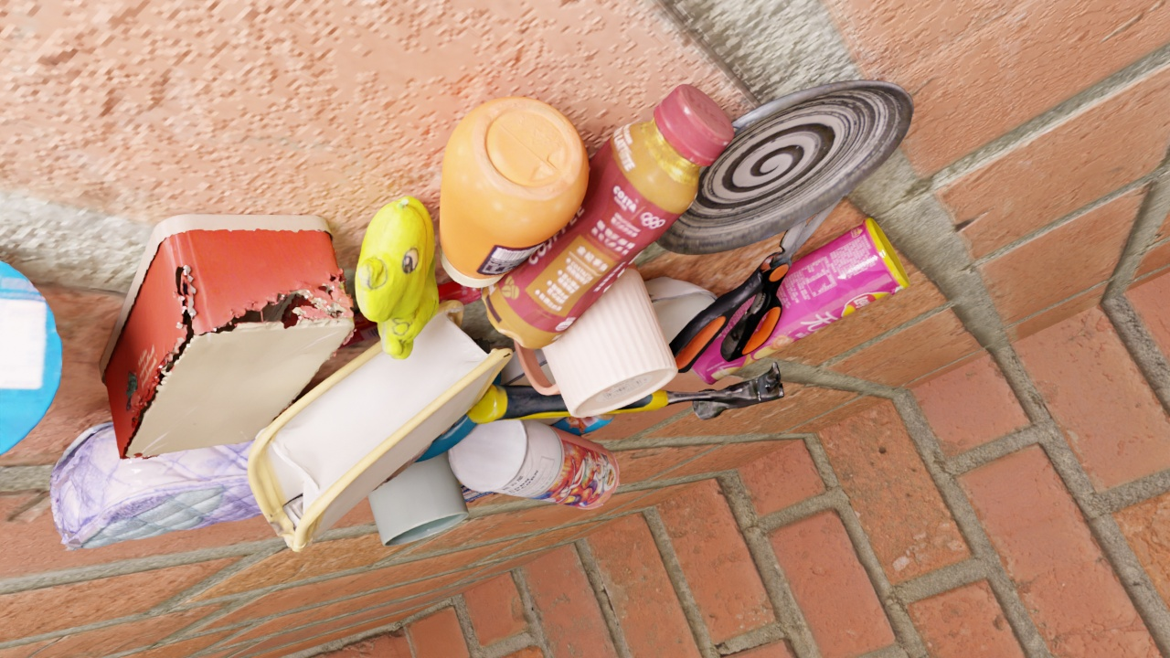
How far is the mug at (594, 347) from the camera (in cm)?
57.8
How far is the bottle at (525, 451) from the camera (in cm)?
89.7
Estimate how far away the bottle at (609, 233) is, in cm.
47.1
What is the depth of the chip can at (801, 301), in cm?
79.8
